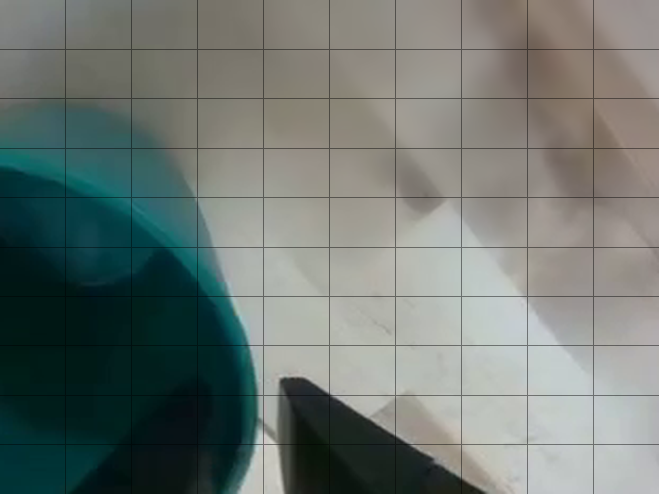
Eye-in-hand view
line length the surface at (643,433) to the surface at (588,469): 2.1 centimeters.
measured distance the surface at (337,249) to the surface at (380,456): 12.5 centimeters.
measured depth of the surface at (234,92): 18.0 centimeters.
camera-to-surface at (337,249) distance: 20.2 centimeters.
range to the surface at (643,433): 24.6 centimeters.
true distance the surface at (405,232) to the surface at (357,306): 2.6 centimeters.
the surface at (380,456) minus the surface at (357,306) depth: -13.0 centimeters.
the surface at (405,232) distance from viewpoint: 20.4 centimeters.
